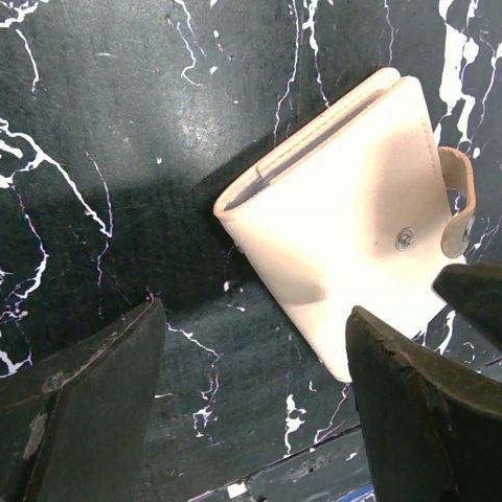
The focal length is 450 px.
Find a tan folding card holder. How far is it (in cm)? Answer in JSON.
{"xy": [342, 225], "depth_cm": 14.9}
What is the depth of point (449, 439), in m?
0.068
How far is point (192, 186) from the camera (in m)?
0.139
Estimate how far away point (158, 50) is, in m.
0.117
